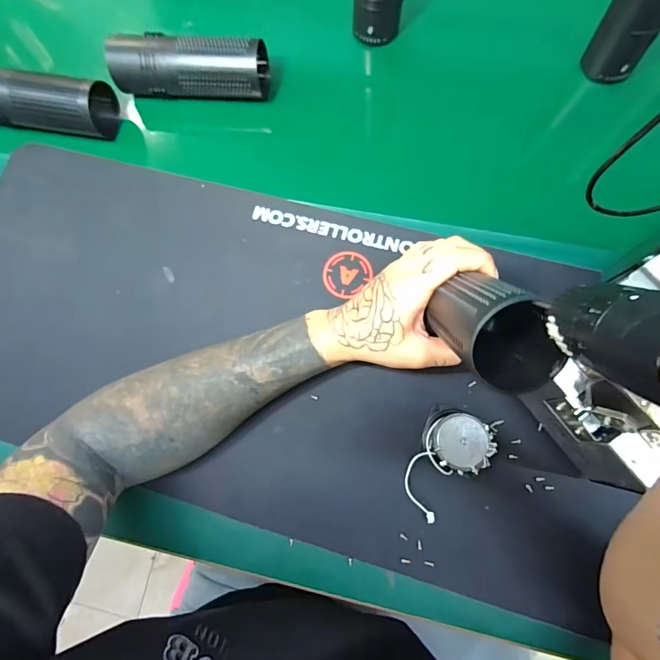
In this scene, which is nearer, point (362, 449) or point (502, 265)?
point (362, 449)

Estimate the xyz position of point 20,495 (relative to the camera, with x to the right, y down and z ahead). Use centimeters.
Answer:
(-18.4, 9.8, 23.1)

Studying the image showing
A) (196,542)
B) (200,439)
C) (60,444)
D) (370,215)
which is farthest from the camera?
(370,215)

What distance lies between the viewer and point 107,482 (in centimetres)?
27.3

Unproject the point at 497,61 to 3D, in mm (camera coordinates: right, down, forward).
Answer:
(202, -325, 471)

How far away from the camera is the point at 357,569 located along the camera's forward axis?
1.067ft

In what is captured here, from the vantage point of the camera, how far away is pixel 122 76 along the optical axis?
0.433 m

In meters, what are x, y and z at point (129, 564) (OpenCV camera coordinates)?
(-0.512, 0.600, 0.996)

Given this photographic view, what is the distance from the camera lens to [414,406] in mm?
347

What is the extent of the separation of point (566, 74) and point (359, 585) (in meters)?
0.591

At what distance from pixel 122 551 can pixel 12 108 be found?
99.5 centimetres

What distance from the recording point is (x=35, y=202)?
41.5cm

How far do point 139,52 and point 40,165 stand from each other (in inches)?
6.49

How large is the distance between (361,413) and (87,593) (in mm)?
991

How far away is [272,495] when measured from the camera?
1.115 ft

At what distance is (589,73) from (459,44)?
15.1 cm

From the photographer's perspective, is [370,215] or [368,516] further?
[370,215]

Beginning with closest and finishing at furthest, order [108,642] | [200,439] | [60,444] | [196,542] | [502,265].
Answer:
[108,642]
[60,444]
[200,439]
[196,542]
[502,265]

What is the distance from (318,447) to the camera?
34.7 cm

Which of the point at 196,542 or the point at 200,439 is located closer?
the point at 200,439

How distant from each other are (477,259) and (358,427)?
0.176 metres

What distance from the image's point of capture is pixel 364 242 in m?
0.391

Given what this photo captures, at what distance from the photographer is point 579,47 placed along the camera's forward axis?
0.441 metres
